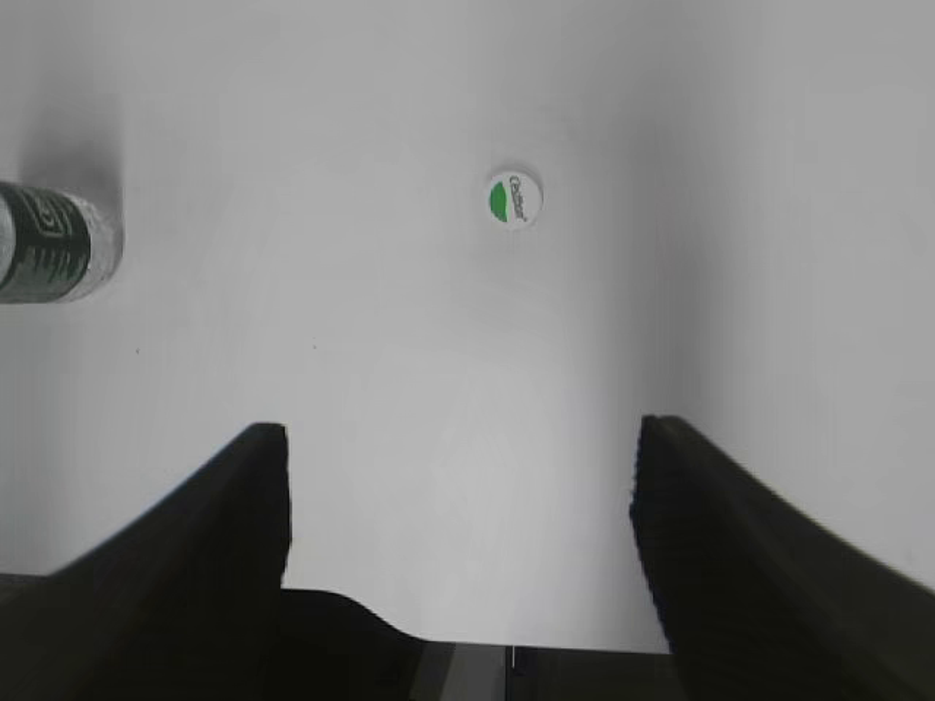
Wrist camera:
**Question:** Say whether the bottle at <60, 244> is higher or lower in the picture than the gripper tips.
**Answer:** The bottle at <60, 244> is higher in the picture.

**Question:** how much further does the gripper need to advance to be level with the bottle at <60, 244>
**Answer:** The bottle at <60, 244>: 0.232 m.

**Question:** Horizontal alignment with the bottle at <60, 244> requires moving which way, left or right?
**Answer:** The answer is left.

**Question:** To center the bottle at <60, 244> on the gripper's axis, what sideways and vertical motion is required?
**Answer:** Go 0.186 m to the left and 0.034 m down.

